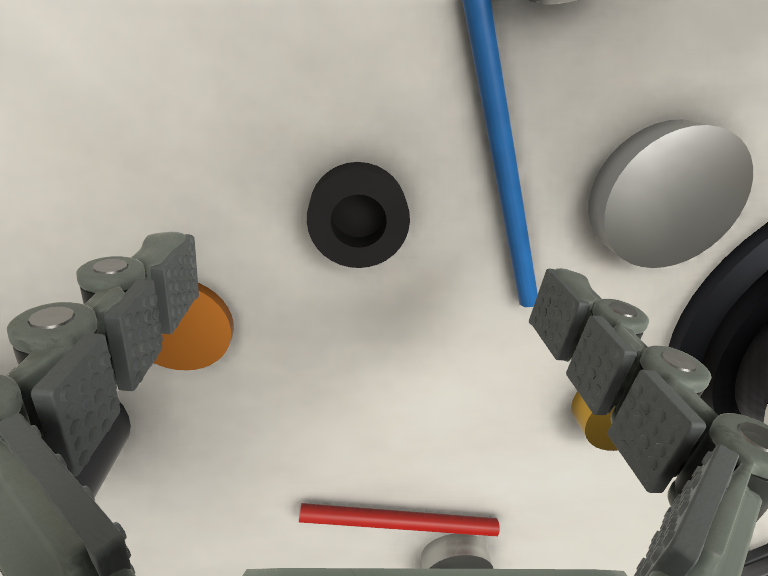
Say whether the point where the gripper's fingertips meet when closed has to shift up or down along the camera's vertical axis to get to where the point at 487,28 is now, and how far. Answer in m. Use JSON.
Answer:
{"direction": "up", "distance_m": 0.092}

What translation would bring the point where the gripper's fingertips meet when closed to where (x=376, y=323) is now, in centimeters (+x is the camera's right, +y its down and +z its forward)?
(-0.1, 2.1, 8.0)

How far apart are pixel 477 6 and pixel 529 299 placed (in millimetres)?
128

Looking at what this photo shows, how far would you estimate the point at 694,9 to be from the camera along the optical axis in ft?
0.553

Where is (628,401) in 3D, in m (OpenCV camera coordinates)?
(0.060, 0.028, 0.107)

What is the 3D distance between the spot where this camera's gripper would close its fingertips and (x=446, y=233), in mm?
70

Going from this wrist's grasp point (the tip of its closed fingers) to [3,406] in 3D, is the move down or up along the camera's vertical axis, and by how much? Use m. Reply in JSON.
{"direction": "down", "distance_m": 0.021}

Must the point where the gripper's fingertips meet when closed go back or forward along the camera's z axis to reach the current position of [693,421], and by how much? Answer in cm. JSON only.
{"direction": "back", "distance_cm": 6.0}

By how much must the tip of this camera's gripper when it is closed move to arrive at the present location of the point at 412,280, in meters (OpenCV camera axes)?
(0.017, -0.001, 0.069)

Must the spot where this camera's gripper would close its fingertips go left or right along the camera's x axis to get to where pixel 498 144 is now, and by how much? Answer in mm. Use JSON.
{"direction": "right", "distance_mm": 50}

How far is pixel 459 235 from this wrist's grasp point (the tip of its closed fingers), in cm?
7.4

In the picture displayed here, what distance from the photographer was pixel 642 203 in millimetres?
188

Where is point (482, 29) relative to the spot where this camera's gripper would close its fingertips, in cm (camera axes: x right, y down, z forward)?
(3.9, -9.1, 0.9)

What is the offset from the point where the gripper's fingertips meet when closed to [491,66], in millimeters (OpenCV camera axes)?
(44, -81, 15)

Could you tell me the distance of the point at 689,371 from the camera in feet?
0.342

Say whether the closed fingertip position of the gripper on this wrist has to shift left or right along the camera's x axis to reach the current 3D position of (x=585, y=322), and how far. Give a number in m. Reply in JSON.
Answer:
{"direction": "right", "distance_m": 0.065}

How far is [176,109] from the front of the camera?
0.174 meters

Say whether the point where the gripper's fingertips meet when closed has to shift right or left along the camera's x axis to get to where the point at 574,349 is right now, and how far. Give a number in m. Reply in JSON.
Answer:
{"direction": "right", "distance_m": 0.064}
